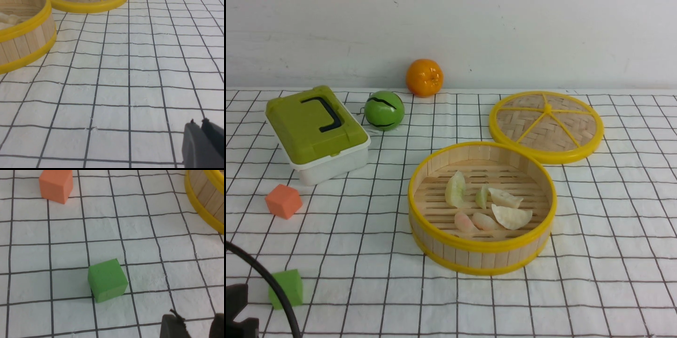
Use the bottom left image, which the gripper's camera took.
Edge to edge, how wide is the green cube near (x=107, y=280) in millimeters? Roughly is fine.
about 44 mm
